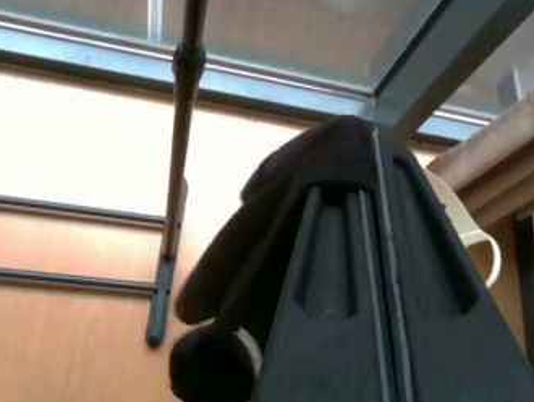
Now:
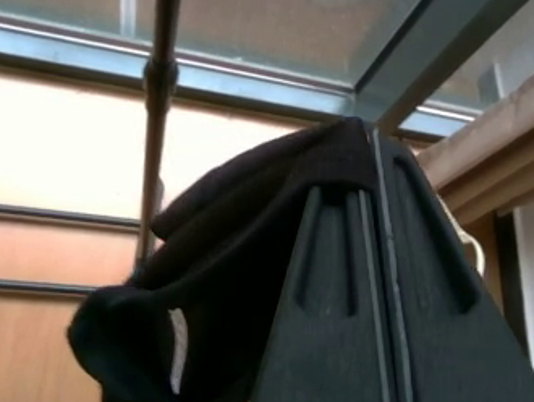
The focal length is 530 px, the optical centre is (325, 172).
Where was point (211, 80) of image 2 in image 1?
[236, 84]
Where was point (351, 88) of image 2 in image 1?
[371, 92]
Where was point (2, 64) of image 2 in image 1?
[37, 68]
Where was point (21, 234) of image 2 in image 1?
[52, 228]
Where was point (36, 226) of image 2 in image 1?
[66, 221]
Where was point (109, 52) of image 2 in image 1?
[137, 57]
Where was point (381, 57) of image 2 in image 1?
[399, 62]
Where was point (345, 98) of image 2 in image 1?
[365, 102]
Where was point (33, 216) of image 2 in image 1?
[63, 211]
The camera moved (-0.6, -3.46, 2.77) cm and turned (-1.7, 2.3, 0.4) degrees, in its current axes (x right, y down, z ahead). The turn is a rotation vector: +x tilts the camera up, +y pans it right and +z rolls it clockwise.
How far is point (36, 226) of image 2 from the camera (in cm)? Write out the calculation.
In image 1: (66, 221)
Lens distortion: small
Without the rotation = (66, 221) rotated by (1.7, -2.3, -0.4) degrees = (40, 208)
Shift in y = 208 - 226 = -18 px
Pixels from centre = 208 - 172 = 36 px
Depth = (focal length * move down - pixels from centre * move ahead) / shift = (530 * (-3.46) - 36 * 2.77) / (-18) = (-1833.8 - 99.72) / (-18) = -1933.52 / (-18) = 107.4 cm
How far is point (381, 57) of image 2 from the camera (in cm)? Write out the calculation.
In image 1: (399, 62)
Lens distortion: small
Without the rotation = (399, 62) rotated by (1.7, -2.3, -0.4) degrees = (377, 46)
Shift in y = 46 - 57 = -11 px
Pixels from centre = 46 - 172 = -126 px
Depth = (focal length * move down - pixels from centre * move ahead) / shift = (530 * (-3.46) - (-126) * 2.77) / (-11) = (-1833.8 - (-349.02)) / (-11) = -1484.78 / (-11) = 135.0 cm
